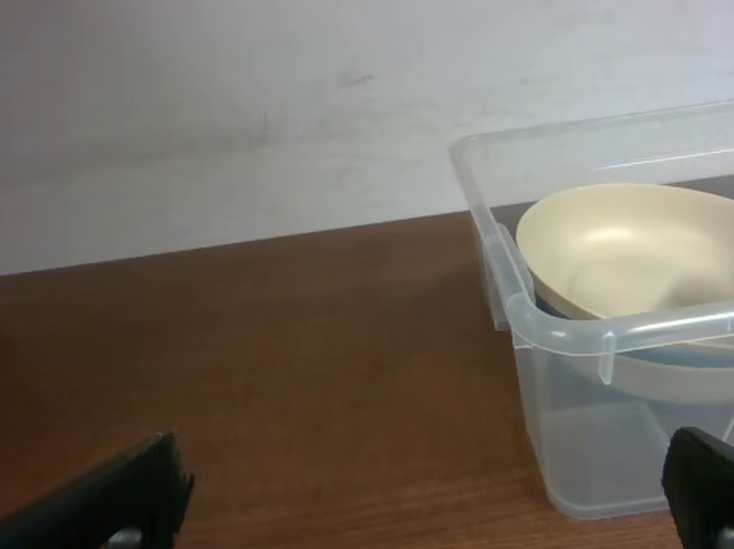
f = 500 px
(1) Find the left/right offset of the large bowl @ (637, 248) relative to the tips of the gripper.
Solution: It comes to 16.8 cm to the right.
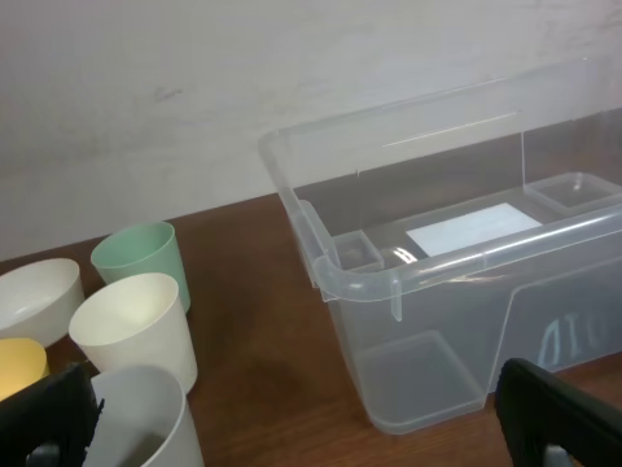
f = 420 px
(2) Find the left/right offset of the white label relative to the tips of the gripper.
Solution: It comes to 21.1 cm to the right.
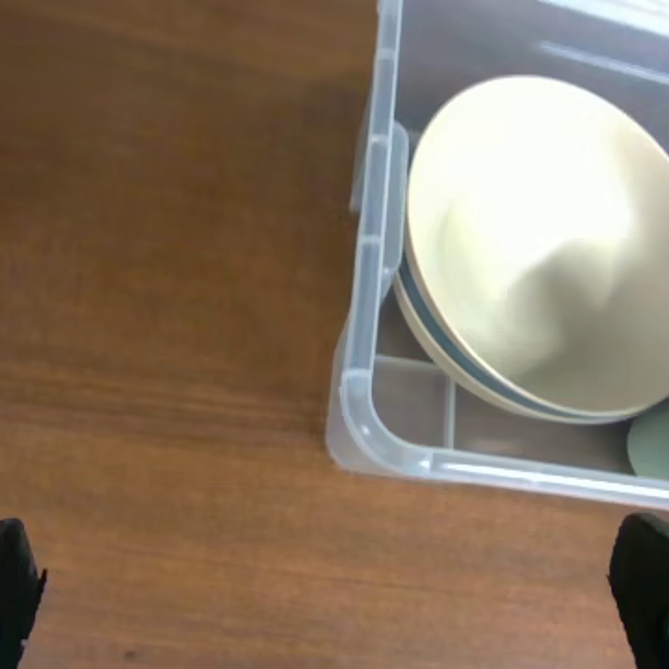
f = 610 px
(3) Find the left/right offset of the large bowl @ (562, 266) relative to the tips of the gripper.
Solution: It comes to 14.9 cm to the right.
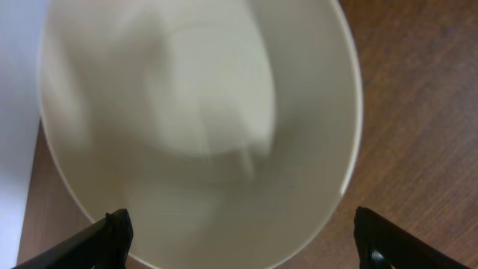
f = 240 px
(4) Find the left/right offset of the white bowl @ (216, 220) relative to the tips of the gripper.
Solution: It comes to 1.5 cm to the left.
